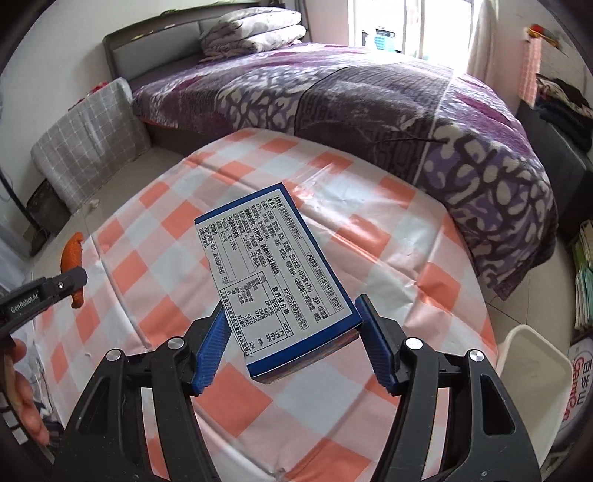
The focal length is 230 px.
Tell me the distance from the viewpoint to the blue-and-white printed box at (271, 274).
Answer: 10.7 cm.
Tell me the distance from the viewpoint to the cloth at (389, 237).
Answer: 25.5 cm.
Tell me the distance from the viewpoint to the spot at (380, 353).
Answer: 7.5 cm.
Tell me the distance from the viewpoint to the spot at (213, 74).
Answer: 63.1 cm.
